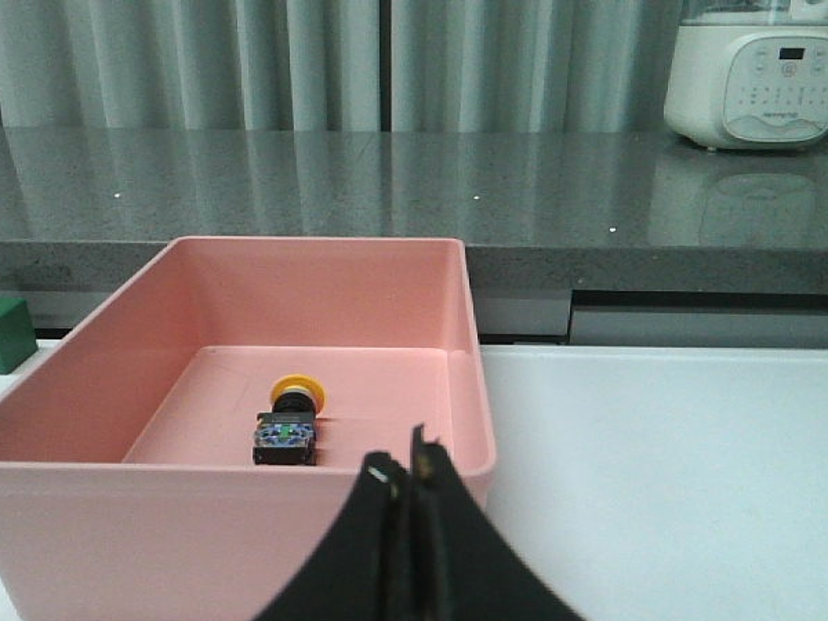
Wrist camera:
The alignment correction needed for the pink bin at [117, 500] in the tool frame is 12.2 cm to the left and 10.5 cm down.
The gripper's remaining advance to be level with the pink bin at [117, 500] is 14.7 cm.
